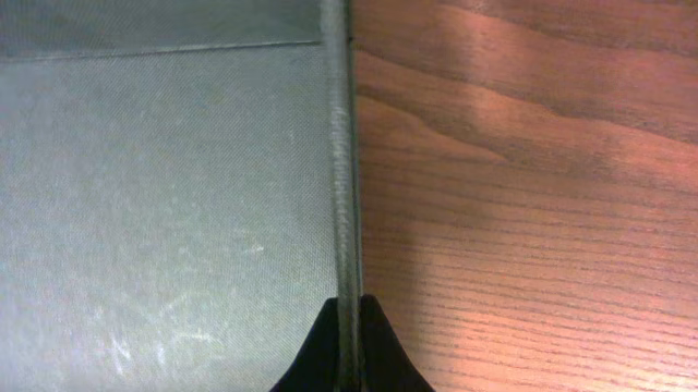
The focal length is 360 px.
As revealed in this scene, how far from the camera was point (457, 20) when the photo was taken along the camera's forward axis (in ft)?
0.410

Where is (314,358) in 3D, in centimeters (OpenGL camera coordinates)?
(-0.6, -2.9, -6.2)

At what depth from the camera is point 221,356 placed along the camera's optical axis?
0.439 ft

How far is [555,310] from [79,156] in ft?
0.616

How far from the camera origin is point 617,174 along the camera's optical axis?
12.8cm

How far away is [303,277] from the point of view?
5.14 inches

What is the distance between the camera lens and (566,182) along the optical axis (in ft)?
0.421

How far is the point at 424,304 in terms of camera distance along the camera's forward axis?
0.133m

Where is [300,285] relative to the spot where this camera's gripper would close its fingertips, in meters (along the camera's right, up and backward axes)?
(-0.017, 0.001, -0.036)

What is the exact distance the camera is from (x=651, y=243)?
12.9 centimetres

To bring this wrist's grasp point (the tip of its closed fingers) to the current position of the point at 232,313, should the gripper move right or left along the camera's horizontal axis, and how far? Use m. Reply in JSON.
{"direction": "left", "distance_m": 0.042}

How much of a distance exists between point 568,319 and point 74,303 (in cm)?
18.8

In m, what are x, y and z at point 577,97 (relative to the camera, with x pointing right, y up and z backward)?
(0.083, 0.035, -0.126)

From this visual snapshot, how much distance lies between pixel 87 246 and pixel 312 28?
0.383 ft

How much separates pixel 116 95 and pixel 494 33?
0.455ft

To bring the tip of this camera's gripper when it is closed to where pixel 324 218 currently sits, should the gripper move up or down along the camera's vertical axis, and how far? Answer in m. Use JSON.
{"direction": "up", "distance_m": 0.026}

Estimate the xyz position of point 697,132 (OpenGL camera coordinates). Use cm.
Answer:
(12.5, 2.2, -12.5)

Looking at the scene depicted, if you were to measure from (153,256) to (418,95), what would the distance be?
115mm

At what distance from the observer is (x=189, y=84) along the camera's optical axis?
127 millimetres

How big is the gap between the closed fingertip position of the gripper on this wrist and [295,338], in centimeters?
4.6

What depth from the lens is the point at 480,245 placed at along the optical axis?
13.1 cm
